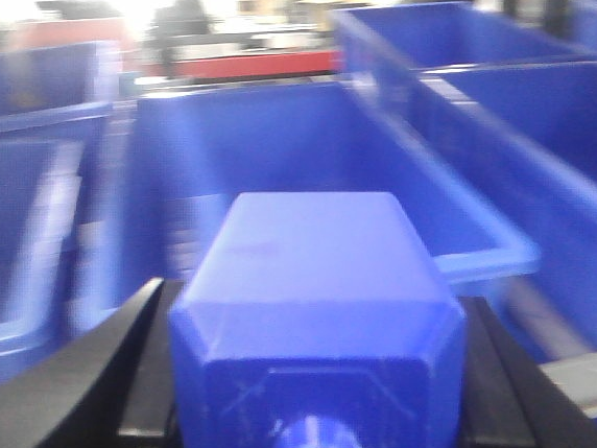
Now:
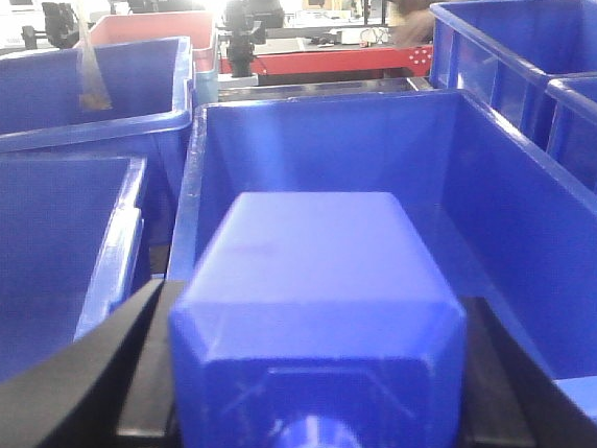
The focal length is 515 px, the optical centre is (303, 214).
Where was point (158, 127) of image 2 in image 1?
[82, 115]
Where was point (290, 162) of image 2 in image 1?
[204, 147]
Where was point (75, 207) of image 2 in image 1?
[8, 186]
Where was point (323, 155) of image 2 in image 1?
[233, 140]
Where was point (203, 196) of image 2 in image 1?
[119, 170]
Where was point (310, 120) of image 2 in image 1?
[219, 110]
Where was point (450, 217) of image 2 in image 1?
hidden
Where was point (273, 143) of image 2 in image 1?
[188, 130]
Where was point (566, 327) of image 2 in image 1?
hidden
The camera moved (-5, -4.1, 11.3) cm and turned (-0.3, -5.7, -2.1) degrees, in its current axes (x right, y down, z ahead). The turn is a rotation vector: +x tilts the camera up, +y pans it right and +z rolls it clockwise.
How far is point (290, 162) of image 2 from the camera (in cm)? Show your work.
Match in image 1: (204, 147)
Lens distortion: small
Without the rotation = (204, 147) rotated by (0.3, 5.7, 2.1) degrees = (259, 143)
Parallax in x = 259 - 290 = -31 px
Pixels from centre = 259 - 303 = -44 px
Depth = (focal length * move right - pixels from centre * move ahead) / parallax = (515 * (-5) - (-44) * 11.3) / (-31) = (-2575 - (-497.2)) / (-31) = -2077.8 / (-31) = 67.0 cm
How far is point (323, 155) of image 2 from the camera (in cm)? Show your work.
Match in image 1: (233, 140)
Lens distortion: small
Without the rotation = (233, 140) rotated by (0.3, 5.7, 2.1) degrees = (287, 136)
Parallax in x = 287 - 323 = -36 px
Pixels from centre = 287 - 303 = -16 px
Depth = (focal length * move right - pixels from centre * move ahead) / parallax = (515 * (-5) - (-16) * 11.3) / (-36) = (-2575 - (-180.8)) / (-36) = -2394.2 / (-36) = 66.5 cm
